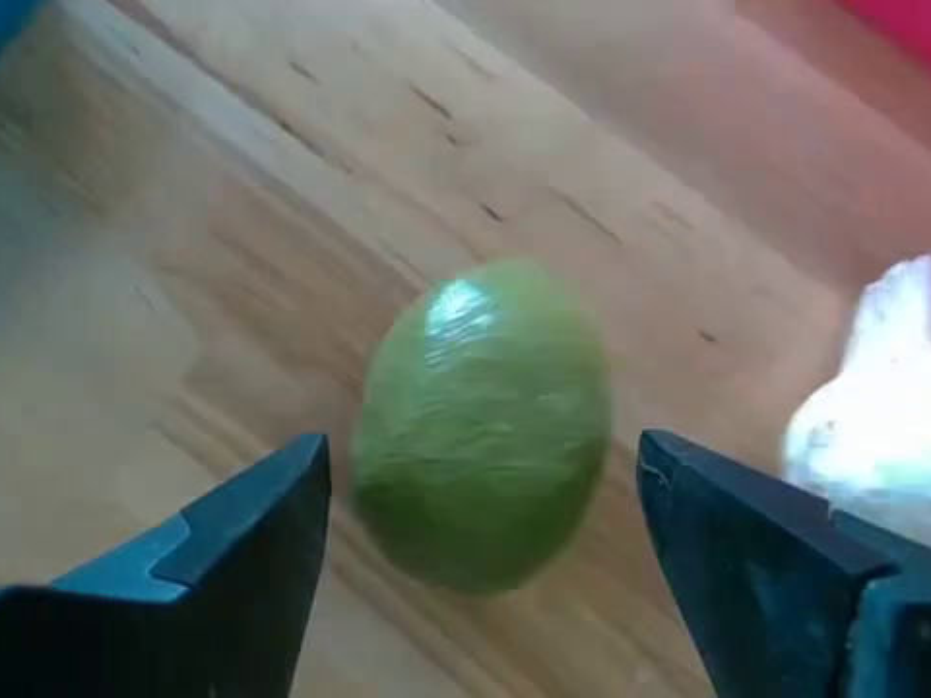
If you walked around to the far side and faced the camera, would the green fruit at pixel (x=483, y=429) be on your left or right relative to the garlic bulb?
right
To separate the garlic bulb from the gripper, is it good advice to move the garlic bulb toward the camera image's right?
yes
